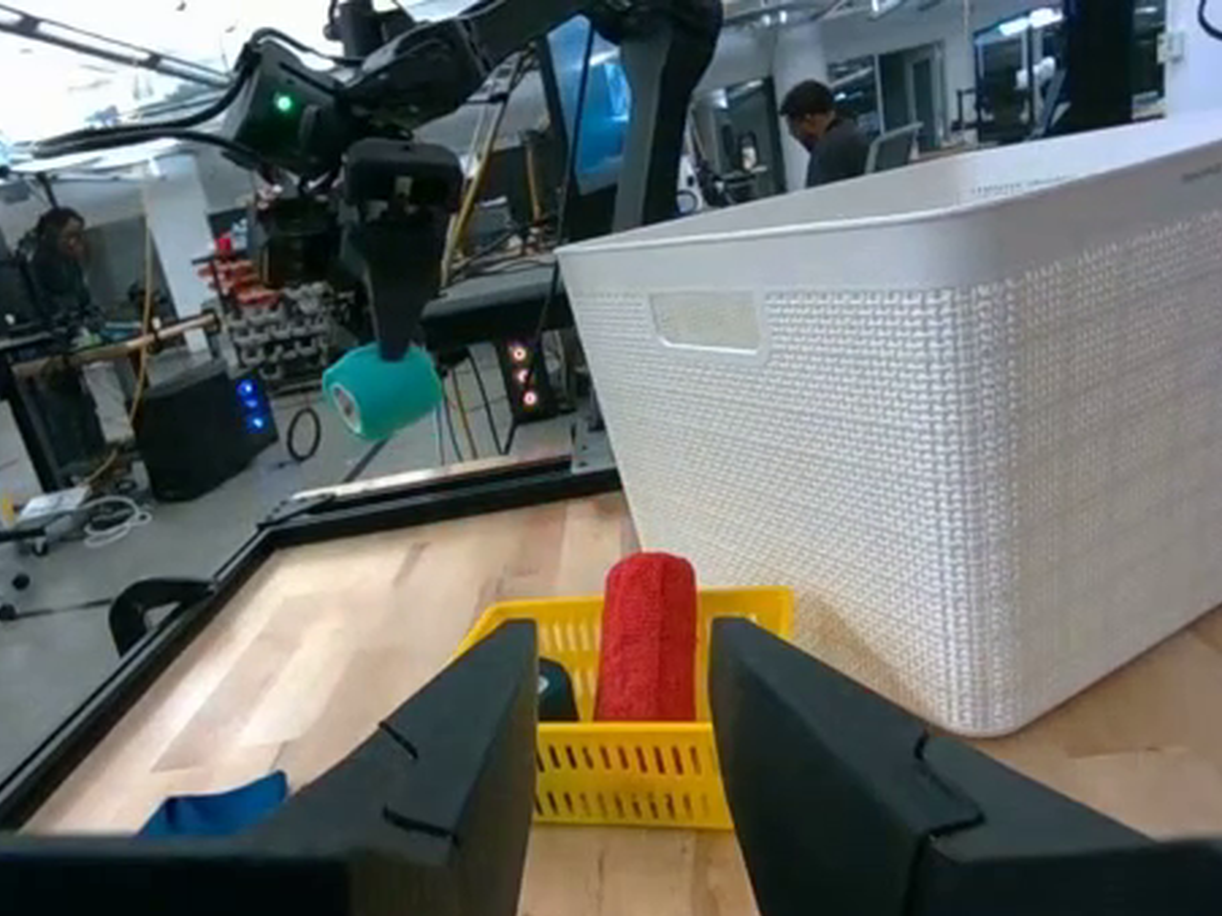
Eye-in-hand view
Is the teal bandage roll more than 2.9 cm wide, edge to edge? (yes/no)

yes

